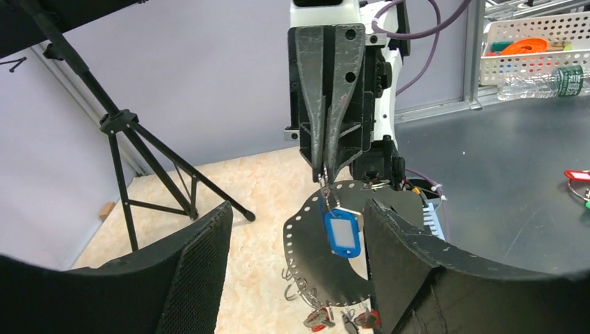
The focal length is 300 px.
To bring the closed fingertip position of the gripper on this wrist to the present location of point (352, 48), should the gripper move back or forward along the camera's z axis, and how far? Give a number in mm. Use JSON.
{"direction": "forward", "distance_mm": 69}

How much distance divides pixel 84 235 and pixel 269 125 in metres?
0.58

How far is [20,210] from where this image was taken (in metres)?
0.67

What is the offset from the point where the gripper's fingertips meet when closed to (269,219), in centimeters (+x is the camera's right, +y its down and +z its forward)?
(-6.5, 9.4, 50.2)

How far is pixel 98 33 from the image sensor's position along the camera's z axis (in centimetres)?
71.6

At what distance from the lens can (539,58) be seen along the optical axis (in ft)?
2.19

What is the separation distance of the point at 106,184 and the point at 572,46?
134.3 centimetres

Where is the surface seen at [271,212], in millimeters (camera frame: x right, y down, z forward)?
(-62, 101, 666)

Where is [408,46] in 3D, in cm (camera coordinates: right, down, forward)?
(20.9, -23.2, 57.7)

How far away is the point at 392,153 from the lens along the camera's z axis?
485 millimetres

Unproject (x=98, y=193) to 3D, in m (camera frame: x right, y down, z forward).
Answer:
(-0.586, 0.076, 0.867)

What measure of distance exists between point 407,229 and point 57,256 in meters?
0.91

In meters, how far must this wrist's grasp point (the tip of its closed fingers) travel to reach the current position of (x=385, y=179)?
0.36

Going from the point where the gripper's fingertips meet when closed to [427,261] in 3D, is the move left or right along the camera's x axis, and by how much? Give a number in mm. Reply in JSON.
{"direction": "right", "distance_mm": 32}

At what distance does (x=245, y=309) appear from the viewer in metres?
0.51

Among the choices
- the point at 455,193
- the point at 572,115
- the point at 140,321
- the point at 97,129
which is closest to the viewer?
the point at 140,321

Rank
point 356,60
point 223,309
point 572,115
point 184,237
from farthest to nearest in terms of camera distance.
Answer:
1. point 572,115
2. point 223,309
3. point 356,60
4. point 184,237

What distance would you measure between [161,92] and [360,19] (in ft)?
2.36

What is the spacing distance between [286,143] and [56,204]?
1.984ft

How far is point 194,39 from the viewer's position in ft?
2.32

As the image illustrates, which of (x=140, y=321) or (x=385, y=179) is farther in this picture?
(x=385, y=179)

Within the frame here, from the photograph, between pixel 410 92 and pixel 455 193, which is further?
pixel 410 92

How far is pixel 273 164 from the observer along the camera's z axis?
79.8 centimetres

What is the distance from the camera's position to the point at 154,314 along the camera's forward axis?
0.219 ft

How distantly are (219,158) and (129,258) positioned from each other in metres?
0.86

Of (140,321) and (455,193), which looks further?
(455,193)

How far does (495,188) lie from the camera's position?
0.54 metres
